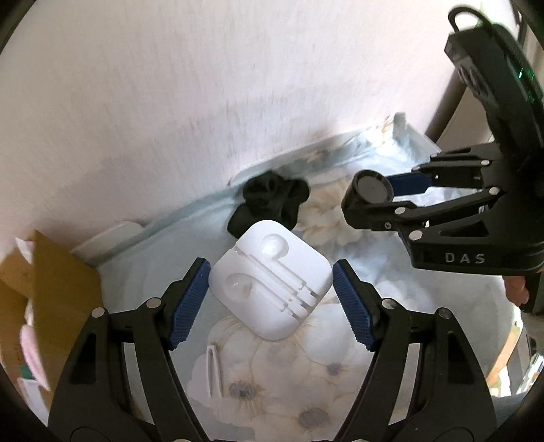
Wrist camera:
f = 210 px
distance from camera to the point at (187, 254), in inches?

8.0

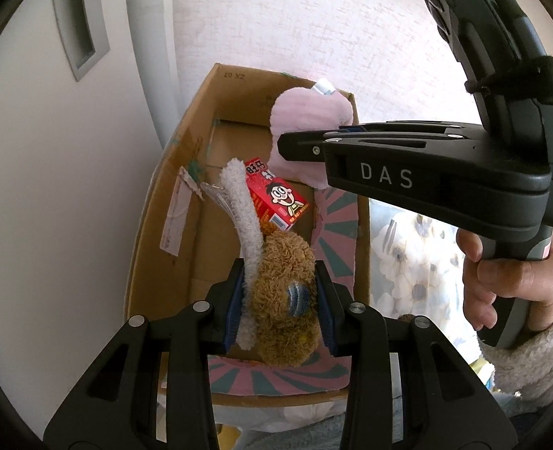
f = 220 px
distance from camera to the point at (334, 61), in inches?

8.0

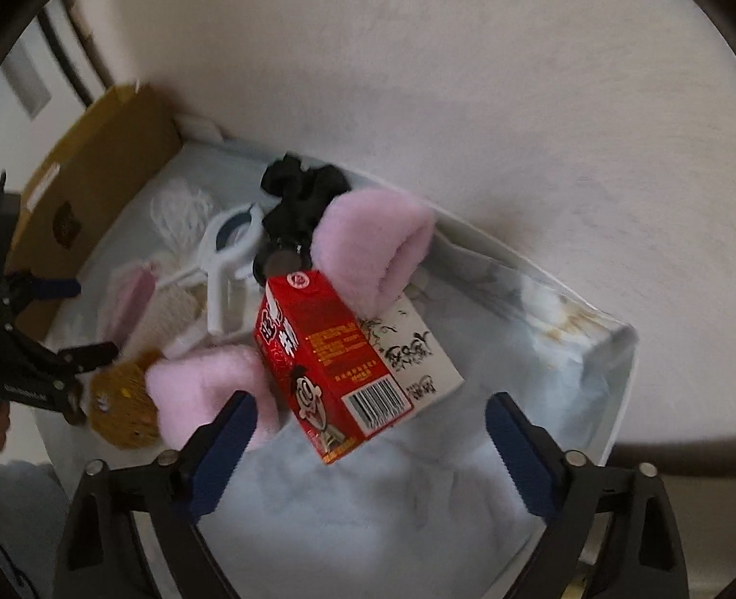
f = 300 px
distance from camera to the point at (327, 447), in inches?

5.2

